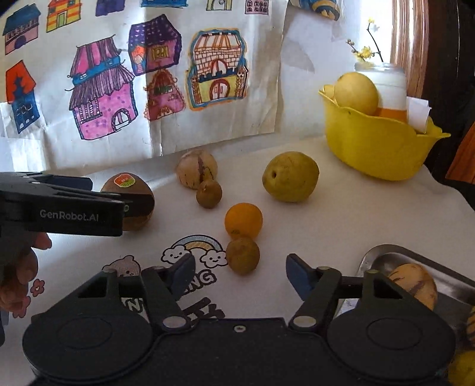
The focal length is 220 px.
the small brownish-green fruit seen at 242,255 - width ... 25 mm.
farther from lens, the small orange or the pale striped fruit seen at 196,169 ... The pale striped fruit.
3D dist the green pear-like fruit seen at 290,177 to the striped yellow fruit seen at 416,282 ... 144 mm.
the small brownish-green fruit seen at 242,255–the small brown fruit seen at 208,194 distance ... 83 mm.
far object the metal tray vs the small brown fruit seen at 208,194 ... The small brown fruit.
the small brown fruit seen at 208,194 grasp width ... 26 mm.
